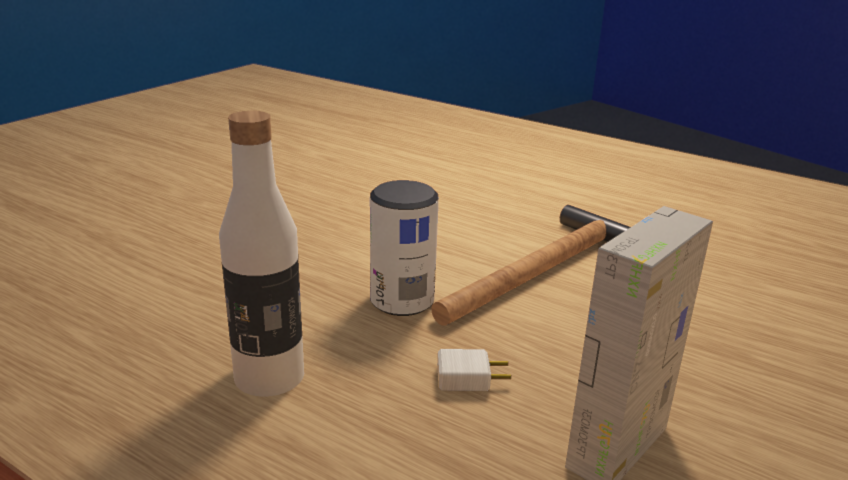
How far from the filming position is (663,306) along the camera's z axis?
0.48m

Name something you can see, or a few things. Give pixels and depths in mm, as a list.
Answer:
- can (403, 246): 688 mm
- bottle (260, 266): 555 mm

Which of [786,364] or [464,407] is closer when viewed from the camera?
[464,407]

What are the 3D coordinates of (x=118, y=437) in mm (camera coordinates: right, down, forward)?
(-234, 151, 560)

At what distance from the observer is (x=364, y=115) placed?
4.366ft

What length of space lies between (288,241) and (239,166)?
2.69 inches

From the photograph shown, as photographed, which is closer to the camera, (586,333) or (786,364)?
(586,333)

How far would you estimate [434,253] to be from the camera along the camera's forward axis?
715mm

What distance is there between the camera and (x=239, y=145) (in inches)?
20.84

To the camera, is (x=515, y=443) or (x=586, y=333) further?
(x=515, y=443)

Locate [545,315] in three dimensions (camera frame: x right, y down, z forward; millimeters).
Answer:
(122, 76, 736)

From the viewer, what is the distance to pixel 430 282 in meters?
0.72

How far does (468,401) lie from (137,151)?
2.470 ft

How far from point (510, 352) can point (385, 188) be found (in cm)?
19.5

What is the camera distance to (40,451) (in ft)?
1.78

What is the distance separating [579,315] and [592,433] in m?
0.23

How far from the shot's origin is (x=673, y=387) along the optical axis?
56.4cm

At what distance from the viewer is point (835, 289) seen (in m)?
0.80
